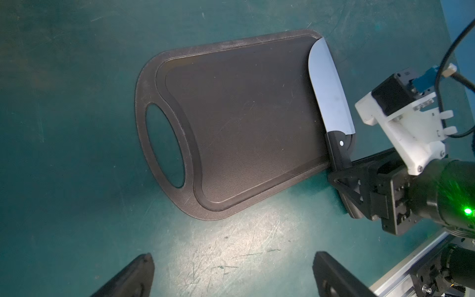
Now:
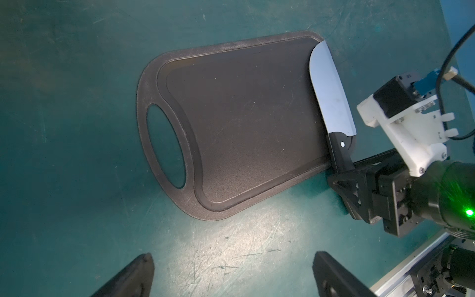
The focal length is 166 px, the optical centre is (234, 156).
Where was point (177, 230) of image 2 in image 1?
[177, 230]
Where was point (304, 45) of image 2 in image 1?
[303, 44]
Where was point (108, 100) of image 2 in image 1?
[107, 99]
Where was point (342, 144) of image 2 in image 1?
[341, 143]
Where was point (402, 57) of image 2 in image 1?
[402, 55]
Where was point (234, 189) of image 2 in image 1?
[233, 189]
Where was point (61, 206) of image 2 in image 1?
[59, 206]
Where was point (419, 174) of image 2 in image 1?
[418, 173]
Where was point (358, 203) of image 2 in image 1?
[360, 200]
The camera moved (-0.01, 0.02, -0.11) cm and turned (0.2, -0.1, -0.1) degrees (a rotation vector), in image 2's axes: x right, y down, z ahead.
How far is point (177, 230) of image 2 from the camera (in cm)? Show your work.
Match in image 1: (177, 230)
Lens distortion: small
Corrected for the turn = (177, 230) rotated by (-0.2, 0.1, 0.1) degrees = (177, 231)
Shift in y = 231 - 230 = 1 px, too small to triangulate
Depth: about 19.4 cm
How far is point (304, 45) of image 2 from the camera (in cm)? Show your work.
Match in image 1: (303, 44)
Lens distortion: small, but non-square pixels can throw off triangulation
Depth: about 25.8 cm
